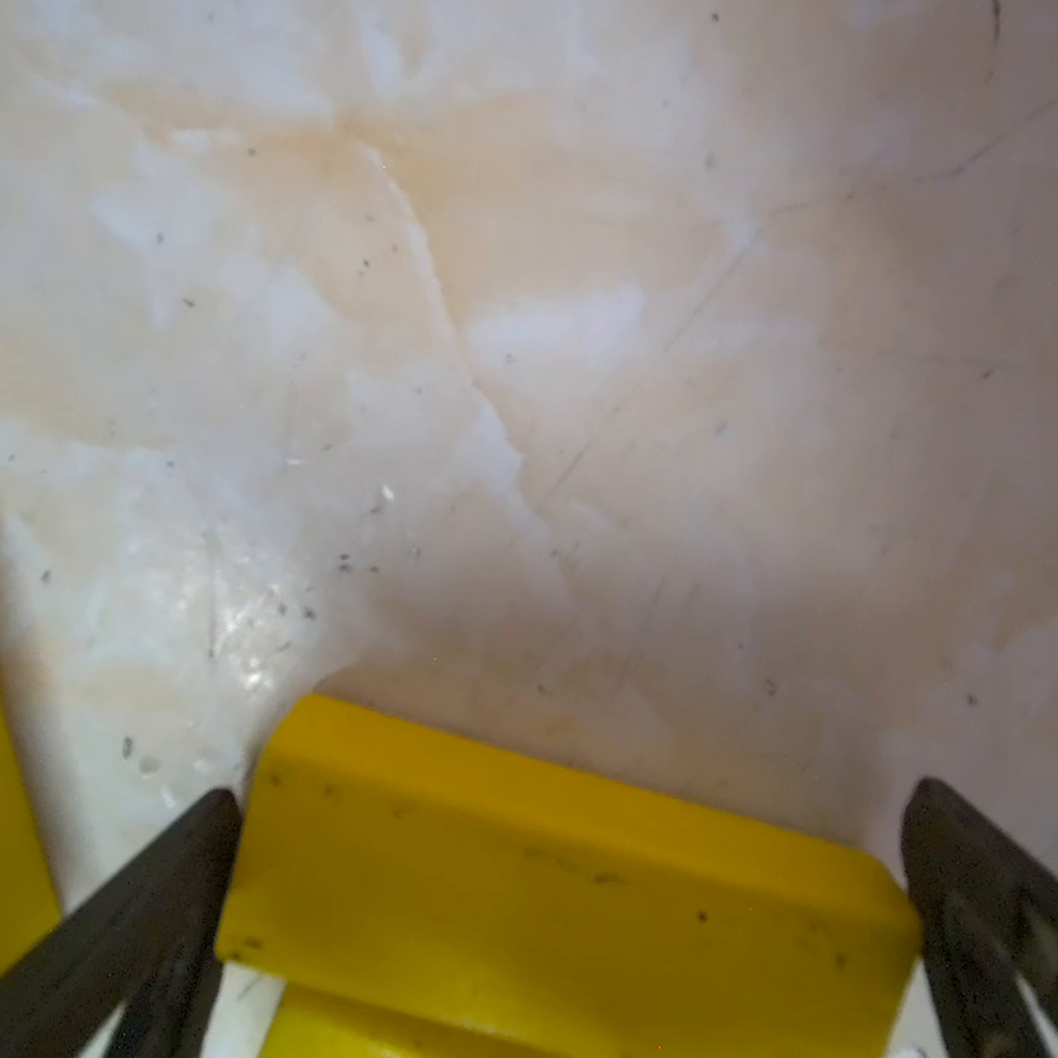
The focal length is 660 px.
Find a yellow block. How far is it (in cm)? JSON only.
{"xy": [489, 892], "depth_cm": 8.6}
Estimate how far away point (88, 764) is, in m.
0.099
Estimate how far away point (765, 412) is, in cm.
9.8
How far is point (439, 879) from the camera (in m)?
0.086
